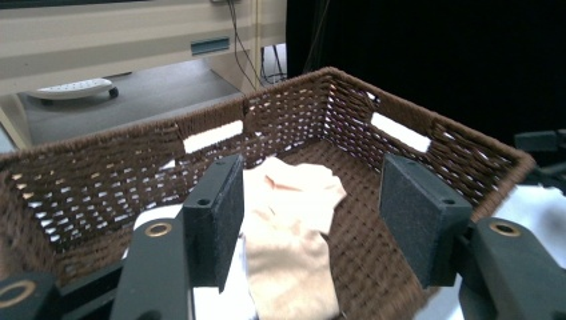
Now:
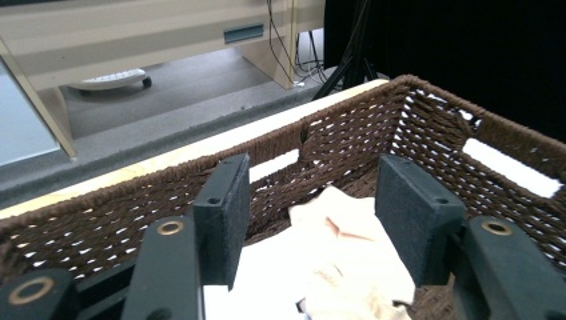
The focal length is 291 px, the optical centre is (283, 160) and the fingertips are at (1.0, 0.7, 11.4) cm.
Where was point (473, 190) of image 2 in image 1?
[381, 154]
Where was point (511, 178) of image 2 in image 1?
[403, 140]
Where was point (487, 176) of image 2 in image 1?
[388, 141]
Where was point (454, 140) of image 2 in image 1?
[364, 115]
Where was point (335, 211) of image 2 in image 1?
[275, 174]
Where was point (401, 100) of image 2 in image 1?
[326, 87]
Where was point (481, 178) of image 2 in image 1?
[384, 143]
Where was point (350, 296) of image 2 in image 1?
[279, 226]
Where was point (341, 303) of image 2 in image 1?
[271, 231]
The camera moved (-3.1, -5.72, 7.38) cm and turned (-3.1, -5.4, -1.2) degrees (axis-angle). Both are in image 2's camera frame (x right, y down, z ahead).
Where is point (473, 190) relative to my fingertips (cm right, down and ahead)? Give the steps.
Match in image 1: (381, 154)
Lens distortion: small
Without the rotation = (381, 154) rotated by (3.1, 5.4, 1.2) degrees = (413, 140)
Disparity in x = 413 - 473 = -60 px
Pixels from centre = 413 - 283 = 130 px
Depth = (focal length * move right - pixels from centre * move ahead) / disparity = (291 * (-3.1) - 130 * 7.38) / (-60) = (-902.1 - 959.4) / (-60) = -1861.5 / (-60) = 31.0 cm
Right of the camera: about 20.4 cm
Down from the camera: about 3.2 cm
Offset = (right, down, depth) - fingertips = (20.4, 3.2, 31.0) - (1.0, 0.7, 11.4) = (19.4, 2.5, 19.6) cm
Between the fingers? no
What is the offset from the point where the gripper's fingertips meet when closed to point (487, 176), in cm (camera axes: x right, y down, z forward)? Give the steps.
Match in image 1: (388, 141)
Lens distortion: small
Without the rotation = (388, 141) rotated by (3.1, 5.4, 1.2) degrees = (421, 127)
Disparity in x = 421 - 487 = -66 px
Pixels from centre = 421 - 283 = 138 px
Depth = (focal length * move right - pixels from centre * move ahead) / disparity = (291 * (-3.1) - 138 * 7.38) / (-66) = (-902.1 - 1018.44) / (-66) = -1920.54 / (-66) = 29.1 cm
Right of the camera: about 20.7 cm
Down from the camera: about 1.7 cm
Offset = (right, down, depth) - fingertips = (20.7, 1.7, 29.1) - (1.0, 0.7, 11.4) = (19.7, 1.0, 17.7) cm
Between the fingers? no
